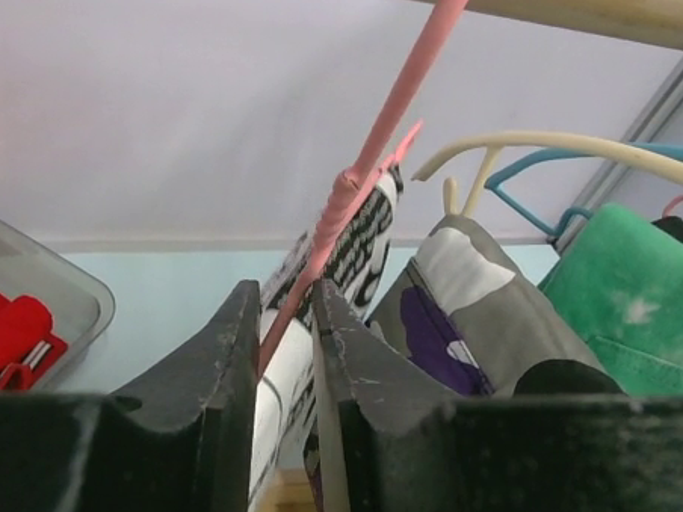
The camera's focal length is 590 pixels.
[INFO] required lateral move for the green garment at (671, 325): right
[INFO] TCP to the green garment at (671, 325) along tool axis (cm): 6.0
